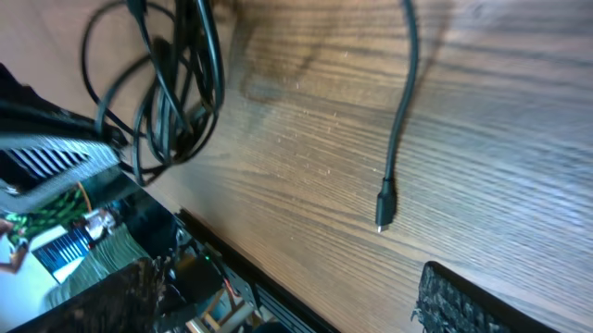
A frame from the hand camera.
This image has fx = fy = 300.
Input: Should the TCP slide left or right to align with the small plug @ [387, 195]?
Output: right
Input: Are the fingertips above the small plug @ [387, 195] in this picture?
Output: no
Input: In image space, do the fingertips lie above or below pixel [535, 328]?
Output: above
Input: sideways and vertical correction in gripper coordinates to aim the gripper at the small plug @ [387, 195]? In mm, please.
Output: right 61 mm; down 29 mm
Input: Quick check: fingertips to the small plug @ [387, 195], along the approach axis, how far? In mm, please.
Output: 99 mm
